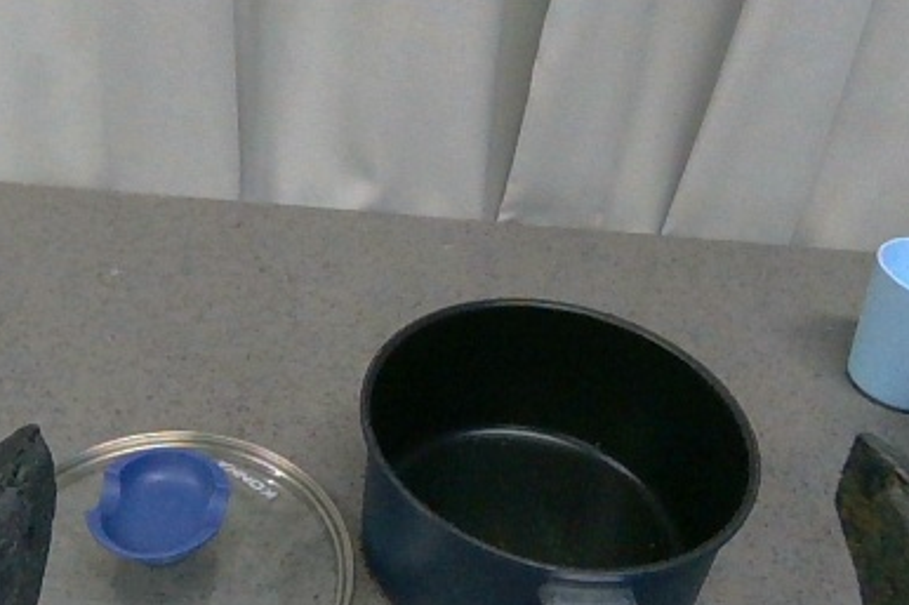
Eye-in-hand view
Tell me whether the hand should shift up or down, as the wrist camera sees it, to point at the pot at (559,476).
Down
Camera-to-pot at (559,476) range?
48.4 centimeters
State the lateral offset of the pot at (559,476) with respect to the gripper tips.
Right by 9.7 centimeters
